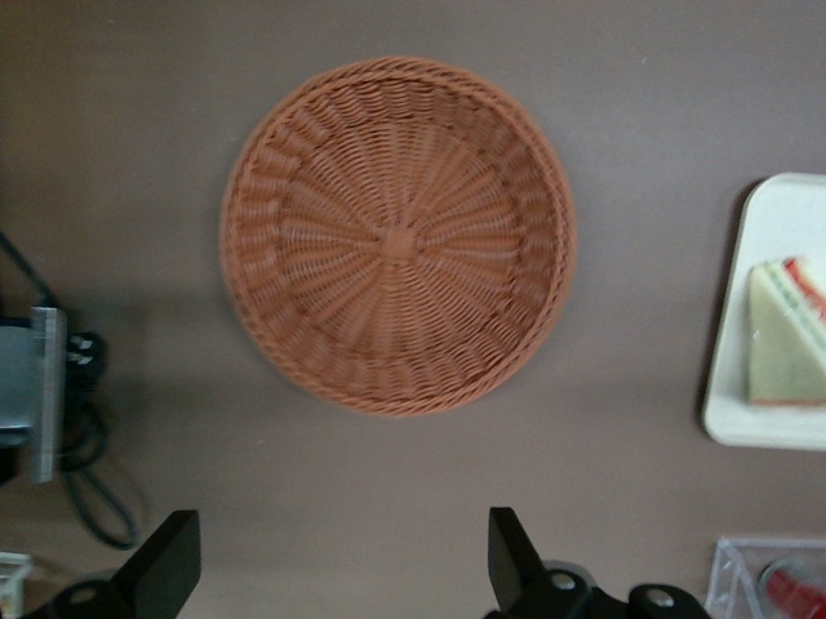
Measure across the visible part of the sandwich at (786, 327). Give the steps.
Actual size ~ 14.5 cm
Opposite edges: (786, 258), (786, 404)
Apparent size = 404 - 258 = 146 px
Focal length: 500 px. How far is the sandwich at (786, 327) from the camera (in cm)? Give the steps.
Distance = focal length * actual size / apparent size = 500 * 14.5 / 146 = 49.7 cm
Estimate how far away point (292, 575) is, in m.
0.53
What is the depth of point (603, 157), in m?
0.46
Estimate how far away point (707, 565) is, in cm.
54.2
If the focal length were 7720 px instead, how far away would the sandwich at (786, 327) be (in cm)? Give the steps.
Distance = focal length * actual size / apparent size = 7720 * 14.5 / 146 = 766.7 cm
